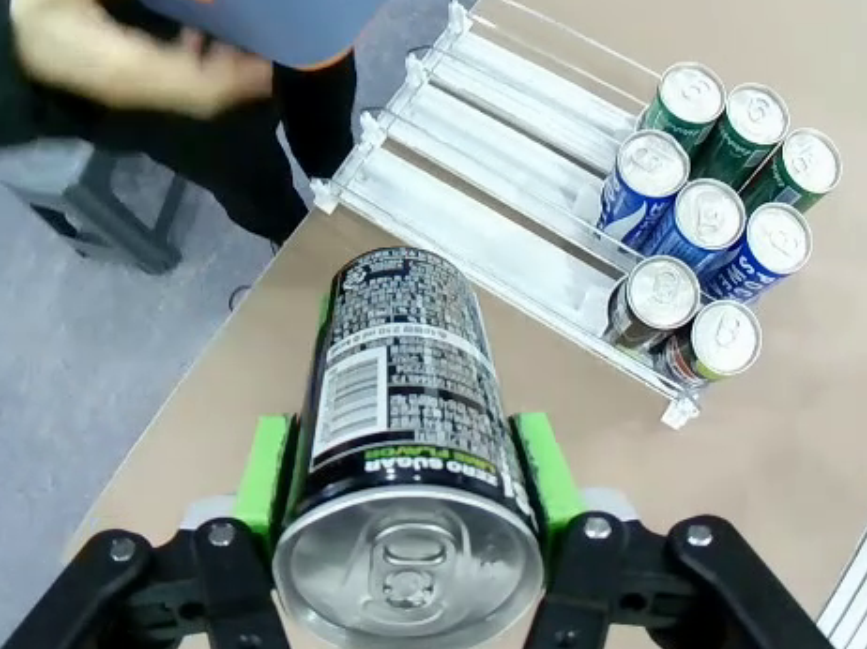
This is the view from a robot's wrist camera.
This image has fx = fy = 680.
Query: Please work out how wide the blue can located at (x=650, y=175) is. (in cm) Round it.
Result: 5cm
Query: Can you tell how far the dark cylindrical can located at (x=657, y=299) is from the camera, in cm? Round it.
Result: 44cm
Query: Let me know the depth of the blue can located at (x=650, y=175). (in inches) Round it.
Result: 18in
